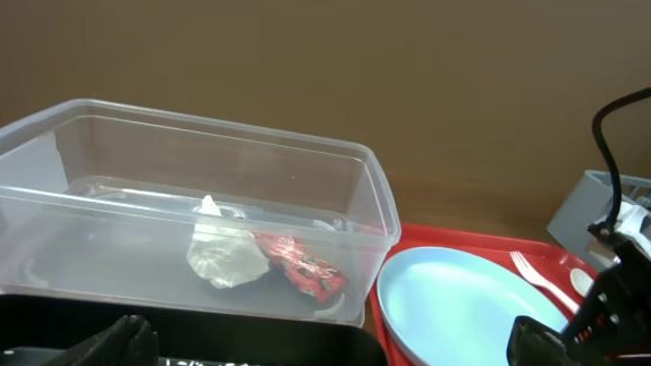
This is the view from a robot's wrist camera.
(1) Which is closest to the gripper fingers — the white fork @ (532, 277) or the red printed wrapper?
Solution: the red printed wrapper
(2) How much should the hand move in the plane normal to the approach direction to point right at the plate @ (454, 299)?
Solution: 12.2 cm right / 17.7 cm down
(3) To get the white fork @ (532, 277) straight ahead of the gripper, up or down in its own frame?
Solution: down
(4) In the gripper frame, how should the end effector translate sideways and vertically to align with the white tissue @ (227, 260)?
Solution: 7.7 cm left / 8.2 cm down
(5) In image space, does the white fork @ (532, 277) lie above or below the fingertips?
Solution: above
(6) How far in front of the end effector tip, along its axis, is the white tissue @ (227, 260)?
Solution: 15.2 cm
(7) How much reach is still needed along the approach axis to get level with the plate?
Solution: 22.1 cm
